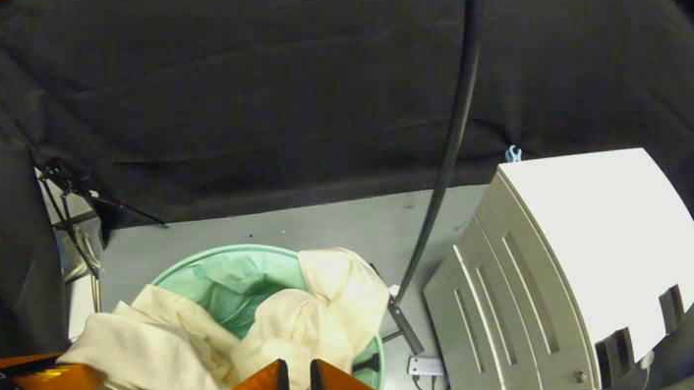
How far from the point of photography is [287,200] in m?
1.174

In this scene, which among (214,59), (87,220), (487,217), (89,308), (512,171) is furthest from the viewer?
(87,220)

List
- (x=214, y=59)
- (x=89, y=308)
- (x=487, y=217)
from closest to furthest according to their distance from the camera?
(x=487, y=217), (x=214, y=59), (x=89, y=308)

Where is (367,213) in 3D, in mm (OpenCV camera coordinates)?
(82, 83, 1249)

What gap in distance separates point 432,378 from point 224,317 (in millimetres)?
686

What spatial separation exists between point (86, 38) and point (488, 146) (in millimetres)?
1397

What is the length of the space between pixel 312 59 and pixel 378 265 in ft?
2.588

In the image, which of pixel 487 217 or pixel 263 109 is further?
pixel 263 109

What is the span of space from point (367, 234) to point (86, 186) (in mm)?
1084

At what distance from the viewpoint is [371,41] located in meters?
0.735

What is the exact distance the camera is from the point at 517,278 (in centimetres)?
44.9

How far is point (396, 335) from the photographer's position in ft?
2.952

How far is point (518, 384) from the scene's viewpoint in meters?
0.401

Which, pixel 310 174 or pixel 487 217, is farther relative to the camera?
pixel 310 174

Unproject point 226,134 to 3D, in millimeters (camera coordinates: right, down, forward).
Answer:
(-352, -214, 876)

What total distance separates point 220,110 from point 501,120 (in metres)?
0.986

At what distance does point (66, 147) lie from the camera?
727 mm

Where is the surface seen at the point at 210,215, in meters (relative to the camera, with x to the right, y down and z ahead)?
(-0.527, 0.087, 1.139)

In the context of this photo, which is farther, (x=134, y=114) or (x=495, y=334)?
(x=134, y=114)

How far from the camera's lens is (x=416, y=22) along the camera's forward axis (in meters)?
0.704

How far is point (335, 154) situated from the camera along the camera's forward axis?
3.471ft

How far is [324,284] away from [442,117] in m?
0.807

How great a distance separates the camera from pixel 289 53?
0.714 m
